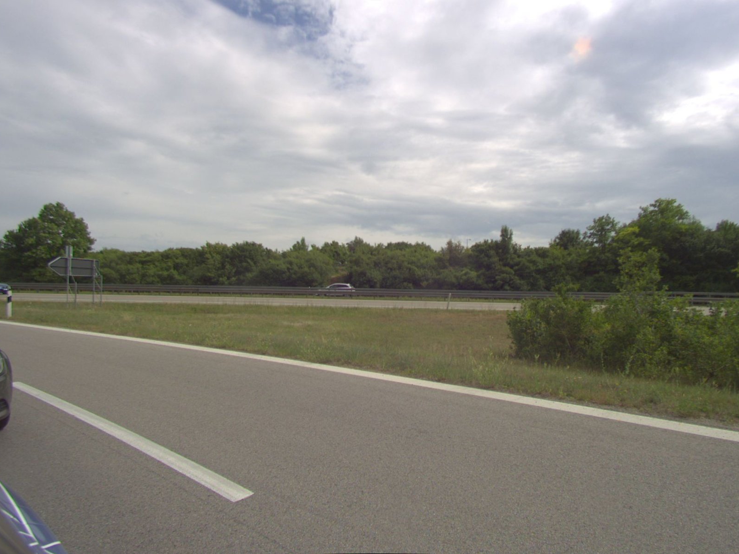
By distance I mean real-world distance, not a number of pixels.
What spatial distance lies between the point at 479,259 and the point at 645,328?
4868 centimetres

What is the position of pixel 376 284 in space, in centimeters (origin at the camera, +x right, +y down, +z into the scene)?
(94, 88, 5793)

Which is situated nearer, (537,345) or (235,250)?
(537,345)

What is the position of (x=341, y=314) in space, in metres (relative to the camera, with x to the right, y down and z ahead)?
(-1.52, 1.98, 25.34)

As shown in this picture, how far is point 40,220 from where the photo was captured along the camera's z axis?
224 feet

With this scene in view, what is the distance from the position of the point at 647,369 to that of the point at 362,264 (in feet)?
165

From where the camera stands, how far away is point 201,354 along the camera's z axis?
946 centimetres

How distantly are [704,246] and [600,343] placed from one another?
5368 centimetres

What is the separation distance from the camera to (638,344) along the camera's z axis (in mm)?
12025

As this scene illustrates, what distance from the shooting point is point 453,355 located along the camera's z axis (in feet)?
48.8

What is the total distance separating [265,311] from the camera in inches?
1066

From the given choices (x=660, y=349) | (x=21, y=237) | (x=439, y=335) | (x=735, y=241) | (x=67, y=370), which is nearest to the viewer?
(x=67, y=370)

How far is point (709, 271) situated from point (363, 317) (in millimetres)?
49101

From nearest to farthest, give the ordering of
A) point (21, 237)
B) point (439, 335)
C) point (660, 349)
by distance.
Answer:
1. point (660, 349)
2. point (439, 335)
3. point (21, 237)

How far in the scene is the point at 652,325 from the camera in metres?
11.6

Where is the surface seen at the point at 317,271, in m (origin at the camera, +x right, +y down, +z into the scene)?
(-6.90, -0.72, 61.62)

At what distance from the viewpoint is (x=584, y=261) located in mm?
57156

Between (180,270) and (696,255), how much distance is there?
65.2 metres

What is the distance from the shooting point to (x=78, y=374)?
302 inches

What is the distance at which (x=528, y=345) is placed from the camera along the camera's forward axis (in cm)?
1413

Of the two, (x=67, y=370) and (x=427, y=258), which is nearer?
(x=67, y=370)

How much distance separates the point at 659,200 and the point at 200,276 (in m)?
59.0

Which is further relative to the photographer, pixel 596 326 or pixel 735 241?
pixel 735 241
